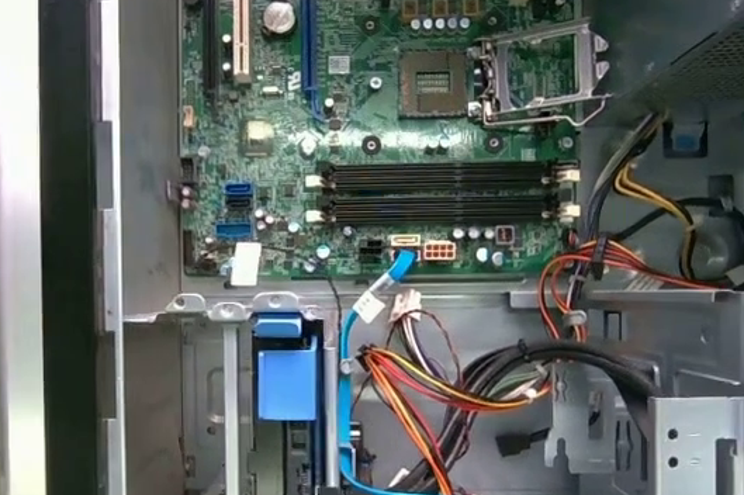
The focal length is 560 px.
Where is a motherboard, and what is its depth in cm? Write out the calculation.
Pixel: (362, 128)
Endpoints: (182, 116), (570, 116)
Span in the image = 570 − 182 = 388 px
True span ≈ 23.4 cm
Distance = focal length × true span / span in the image = 560 × 23.4 / 388 = 33.8 cm
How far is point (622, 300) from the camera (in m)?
0.285
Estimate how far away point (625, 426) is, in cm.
29.8
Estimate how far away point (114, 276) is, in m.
0.203
